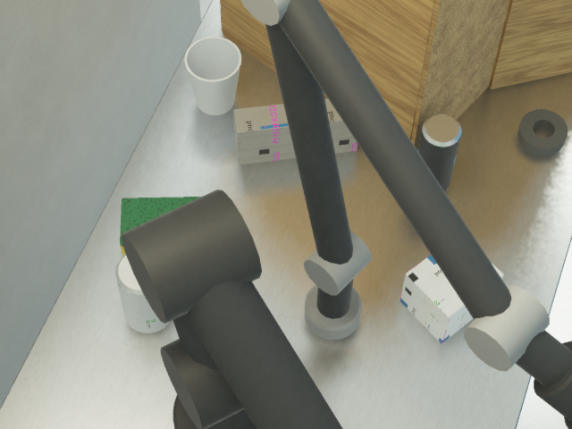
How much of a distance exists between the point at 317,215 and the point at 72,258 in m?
0.708

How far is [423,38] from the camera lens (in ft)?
5.223

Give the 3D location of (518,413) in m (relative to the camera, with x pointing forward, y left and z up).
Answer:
(1.642, -0.301, -0.257)

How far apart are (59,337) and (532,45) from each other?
0.787m

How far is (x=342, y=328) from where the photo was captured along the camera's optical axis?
5.464ft

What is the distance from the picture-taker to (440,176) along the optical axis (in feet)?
5.779

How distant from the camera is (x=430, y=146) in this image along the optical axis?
5.595 feet

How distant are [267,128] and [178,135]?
162 millimetres

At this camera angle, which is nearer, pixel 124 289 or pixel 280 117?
pixel 124 289

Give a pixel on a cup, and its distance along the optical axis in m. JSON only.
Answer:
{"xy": [214, 66], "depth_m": 1.869}

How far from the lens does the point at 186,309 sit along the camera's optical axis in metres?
1.350

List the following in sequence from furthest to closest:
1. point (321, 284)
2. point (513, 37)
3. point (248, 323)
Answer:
point (513, 37) > point (321, 284) > point (248, 323)

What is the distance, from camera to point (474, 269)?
48.25 inches

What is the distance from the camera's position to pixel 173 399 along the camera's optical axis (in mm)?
1647

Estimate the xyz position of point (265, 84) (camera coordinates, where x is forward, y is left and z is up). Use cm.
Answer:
(190.6, 3.0, 19.5)

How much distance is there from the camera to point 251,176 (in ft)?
5.979

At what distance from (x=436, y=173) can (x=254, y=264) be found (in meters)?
0.482
